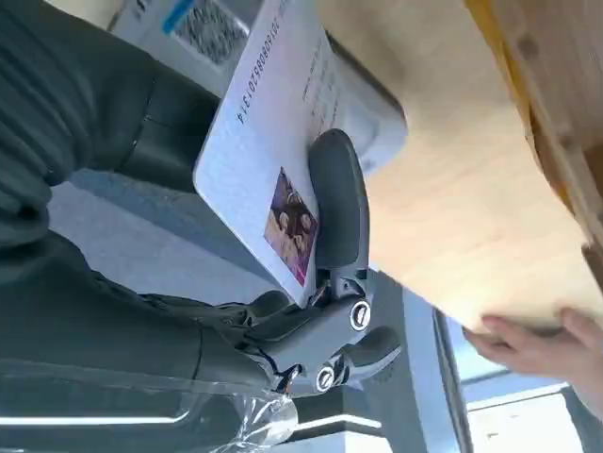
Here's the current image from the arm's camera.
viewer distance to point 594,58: 5.3 in
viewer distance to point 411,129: 9.1 in
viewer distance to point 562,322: 18.5 in
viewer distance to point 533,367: 18.7 in
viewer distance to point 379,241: 12.6 in
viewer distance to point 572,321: 17.9 in
